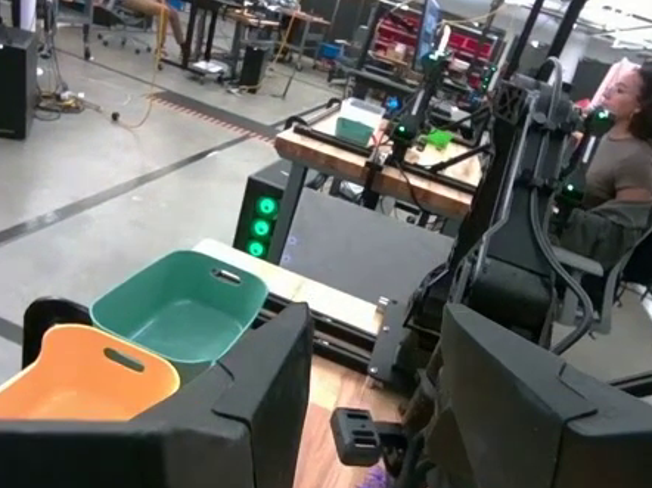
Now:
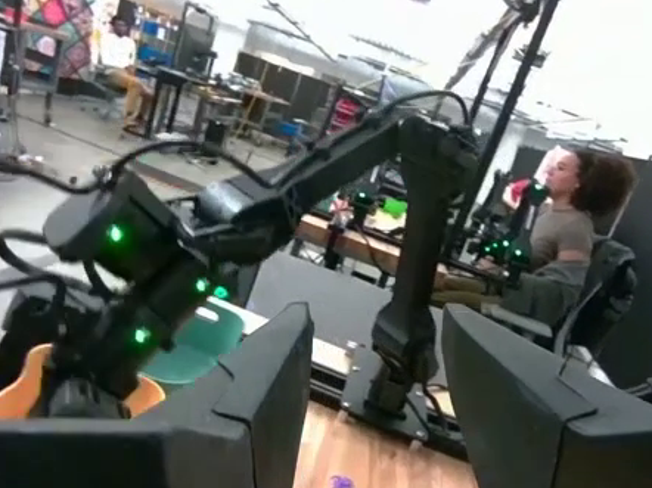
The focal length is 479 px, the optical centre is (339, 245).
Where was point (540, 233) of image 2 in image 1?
[597, 167]
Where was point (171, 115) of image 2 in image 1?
[209, 42]
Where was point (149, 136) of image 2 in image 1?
[187, 66]
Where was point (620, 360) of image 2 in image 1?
out of view
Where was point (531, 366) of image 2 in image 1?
on the gripper
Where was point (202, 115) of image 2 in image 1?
[240, 41]
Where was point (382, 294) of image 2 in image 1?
[423, 233]
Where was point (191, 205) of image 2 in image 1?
moved
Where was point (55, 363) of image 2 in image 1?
moved
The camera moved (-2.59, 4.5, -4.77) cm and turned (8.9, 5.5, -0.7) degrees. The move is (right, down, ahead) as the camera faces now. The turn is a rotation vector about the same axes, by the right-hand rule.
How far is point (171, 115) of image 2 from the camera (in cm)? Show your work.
Same point in image 1: (209, 42)
Lens distortion: small
With the camera's turn undone = (209, 42) rotated by (-8.9, -5.5, 0.7) degrees = (168, 119)
Parallax in y = 119 - 115 = 4 px, too small to triangulate
Depth ≈ 548.0 cm
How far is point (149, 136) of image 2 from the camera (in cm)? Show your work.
Same point in image 1: (187, 66)
Lens distortion: small
With the camera's turn undone = (187, 66) rotated by (-8.9, -5.5, 0.7) degrees = (145, 140)
Parallax in x = 145 - 149 = -4 px, too small to triangulate
Depth ≈ 554.8 cm
